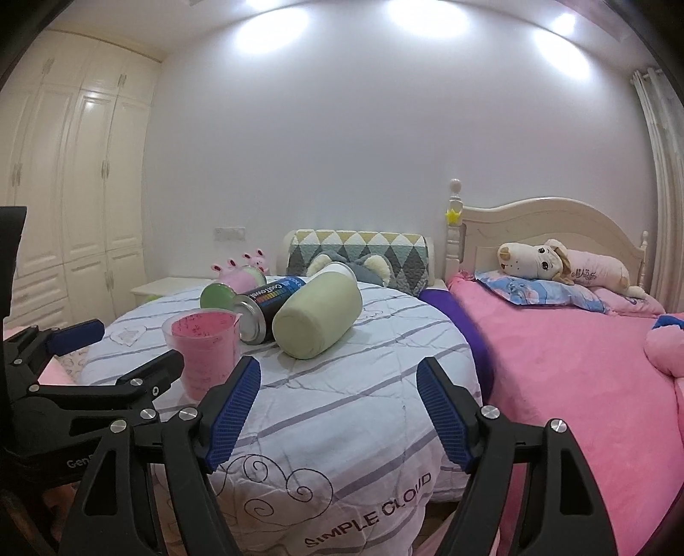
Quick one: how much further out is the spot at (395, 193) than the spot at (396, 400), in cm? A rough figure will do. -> 105 cm
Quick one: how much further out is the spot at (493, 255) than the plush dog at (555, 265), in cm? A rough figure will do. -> 27 cm
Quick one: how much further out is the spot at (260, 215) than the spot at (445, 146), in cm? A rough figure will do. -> 32 cm
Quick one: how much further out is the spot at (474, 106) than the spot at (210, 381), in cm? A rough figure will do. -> 83 cm
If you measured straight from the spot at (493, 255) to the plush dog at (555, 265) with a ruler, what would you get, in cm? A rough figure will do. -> 35 cm
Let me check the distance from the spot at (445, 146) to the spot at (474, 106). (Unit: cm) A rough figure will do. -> 33 cm
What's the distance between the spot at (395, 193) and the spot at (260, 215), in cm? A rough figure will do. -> 76 cm
